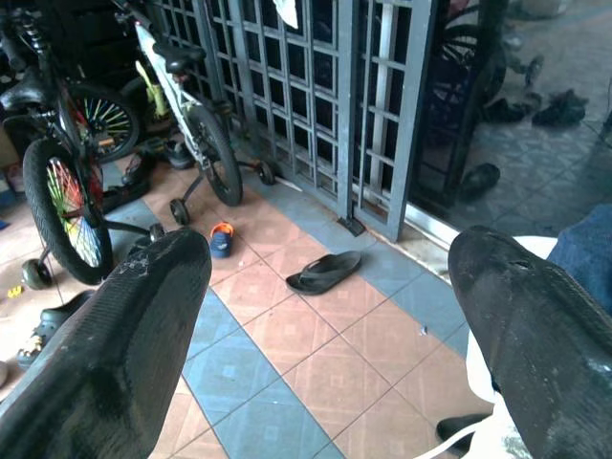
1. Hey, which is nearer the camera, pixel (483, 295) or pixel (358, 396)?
pixel (483, 295)
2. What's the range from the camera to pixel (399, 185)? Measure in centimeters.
122
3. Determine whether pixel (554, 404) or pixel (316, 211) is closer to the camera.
pixel (554, 404)
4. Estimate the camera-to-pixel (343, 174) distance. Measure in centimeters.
135
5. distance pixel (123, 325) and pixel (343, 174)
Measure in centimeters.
132
